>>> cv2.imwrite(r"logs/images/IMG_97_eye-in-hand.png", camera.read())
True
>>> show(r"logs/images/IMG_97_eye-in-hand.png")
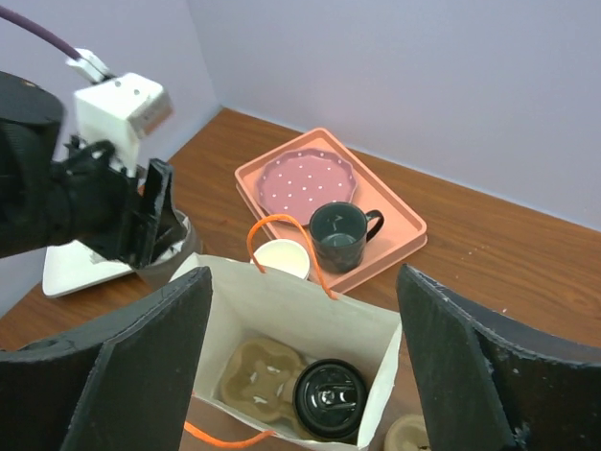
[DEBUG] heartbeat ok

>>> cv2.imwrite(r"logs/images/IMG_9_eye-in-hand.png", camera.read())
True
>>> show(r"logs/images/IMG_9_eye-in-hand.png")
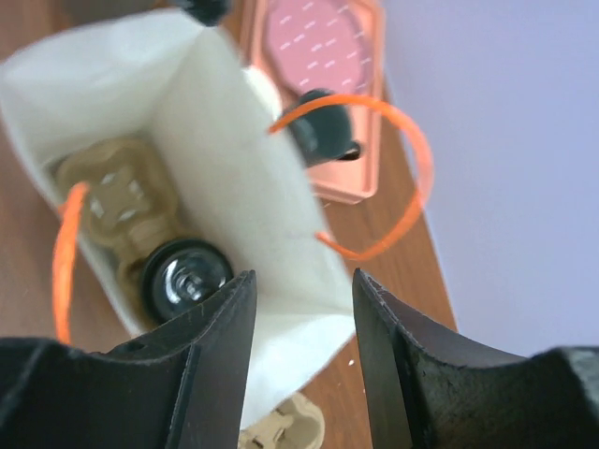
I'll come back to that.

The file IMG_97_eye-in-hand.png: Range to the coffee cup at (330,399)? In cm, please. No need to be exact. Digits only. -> 42
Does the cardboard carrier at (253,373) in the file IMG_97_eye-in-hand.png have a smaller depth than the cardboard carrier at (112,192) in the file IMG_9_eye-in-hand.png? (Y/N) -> N
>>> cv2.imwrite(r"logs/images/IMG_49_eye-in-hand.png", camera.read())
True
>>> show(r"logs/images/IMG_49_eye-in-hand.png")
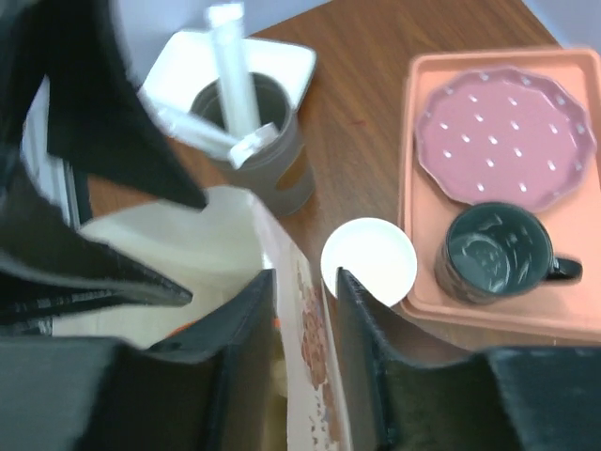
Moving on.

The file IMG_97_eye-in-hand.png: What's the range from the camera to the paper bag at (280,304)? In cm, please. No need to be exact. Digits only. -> 41
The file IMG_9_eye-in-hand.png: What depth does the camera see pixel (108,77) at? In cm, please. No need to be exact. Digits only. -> 21
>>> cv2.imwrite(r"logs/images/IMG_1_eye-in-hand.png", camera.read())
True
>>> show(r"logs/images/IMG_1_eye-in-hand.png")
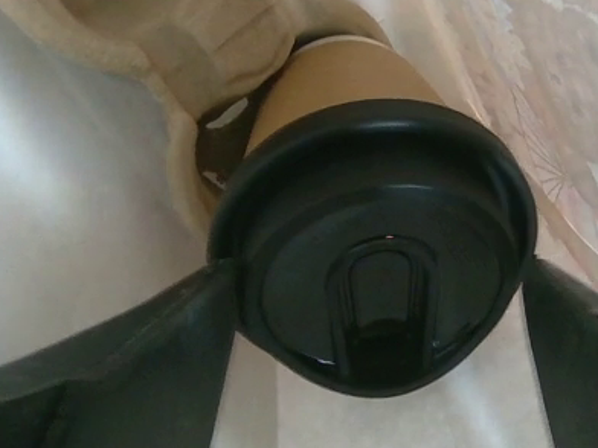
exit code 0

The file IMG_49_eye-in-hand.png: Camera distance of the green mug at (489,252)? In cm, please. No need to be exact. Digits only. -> 40
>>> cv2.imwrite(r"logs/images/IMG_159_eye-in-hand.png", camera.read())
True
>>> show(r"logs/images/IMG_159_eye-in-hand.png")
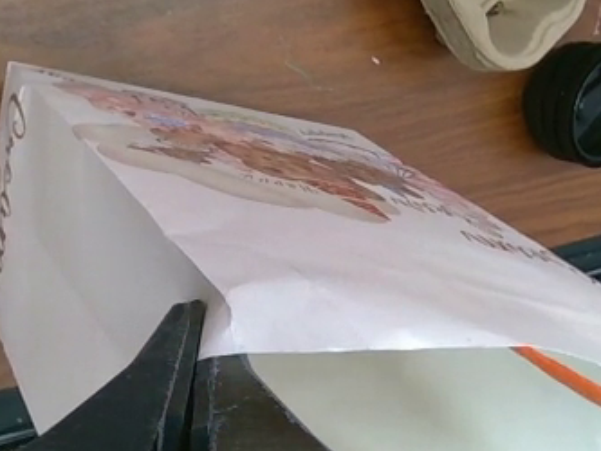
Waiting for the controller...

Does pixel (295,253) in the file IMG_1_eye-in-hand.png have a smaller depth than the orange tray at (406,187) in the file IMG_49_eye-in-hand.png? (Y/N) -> Y
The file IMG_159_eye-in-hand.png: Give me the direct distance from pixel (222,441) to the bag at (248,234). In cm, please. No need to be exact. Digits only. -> 9
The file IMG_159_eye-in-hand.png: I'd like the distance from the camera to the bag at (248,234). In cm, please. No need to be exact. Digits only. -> 16
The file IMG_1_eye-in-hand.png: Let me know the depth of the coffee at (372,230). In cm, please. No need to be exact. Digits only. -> 13
